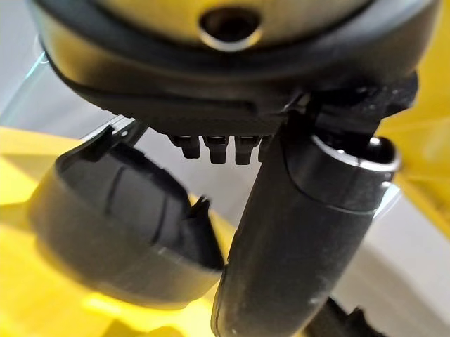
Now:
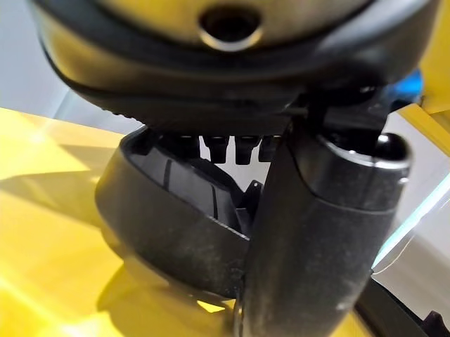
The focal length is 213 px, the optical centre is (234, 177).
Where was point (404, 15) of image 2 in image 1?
on the gripper
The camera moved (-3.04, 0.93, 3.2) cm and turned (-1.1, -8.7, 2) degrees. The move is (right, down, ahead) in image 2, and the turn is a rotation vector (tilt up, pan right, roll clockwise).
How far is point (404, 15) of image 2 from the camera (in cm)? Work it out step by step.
Same point in image 1: it moves with the camera, so can't triangulate
Depth: about 3.9 cm
